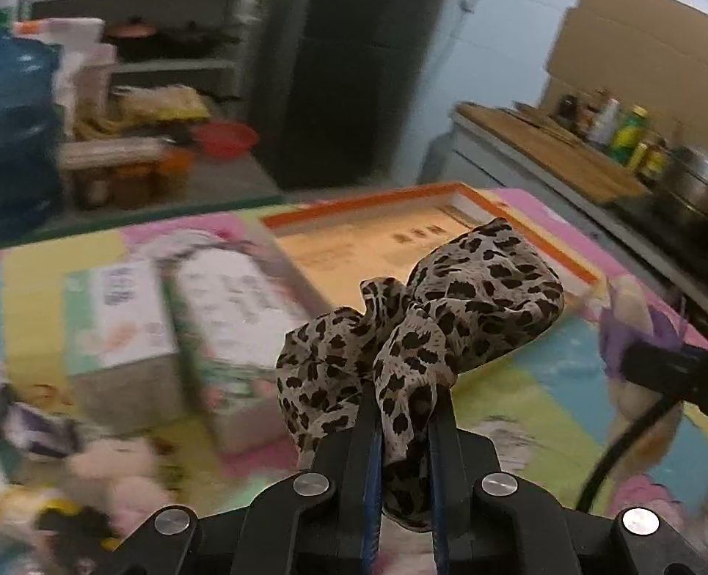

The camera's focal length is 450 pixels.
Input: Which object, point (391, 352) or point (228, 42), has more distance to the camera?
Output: point (228, 42)
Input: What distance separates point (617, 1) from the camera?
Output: 1191 millimeters
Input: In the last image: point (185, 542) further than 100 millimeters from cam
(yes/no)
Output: no
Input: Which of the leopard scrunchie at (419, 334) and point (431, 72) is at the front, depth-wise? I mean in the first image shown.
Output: the leopard scrunchie at (419, 334)
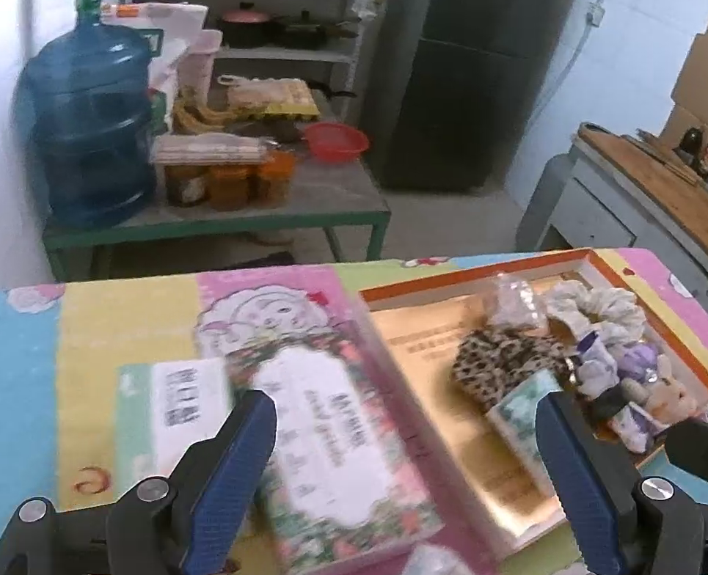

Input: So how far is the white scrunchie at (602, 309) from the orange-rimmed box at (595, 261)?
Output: 107 millimeters
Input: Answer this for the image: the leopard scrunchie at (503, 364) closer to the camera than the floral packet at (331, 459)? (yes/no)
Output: no
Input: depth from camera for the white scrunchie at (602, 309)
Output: 382 millimeters
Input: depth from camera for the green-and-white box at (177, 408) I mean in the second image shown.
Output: 222 millimeters
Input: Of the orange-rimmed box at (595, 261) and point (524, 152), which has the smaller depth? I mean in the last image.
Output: the orange-rimmed box at (595, 261)
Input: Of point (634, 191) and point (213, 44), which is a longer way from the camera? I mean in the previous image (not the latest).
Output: point (213, 44)
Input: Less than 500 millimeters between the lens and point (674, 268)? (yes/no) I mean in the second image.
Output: no
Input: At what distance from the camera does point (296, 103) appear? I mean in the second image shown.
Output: 1332 millimeters
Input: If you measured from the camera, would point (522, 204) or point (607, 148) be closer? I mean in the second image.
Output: point (607, 148)
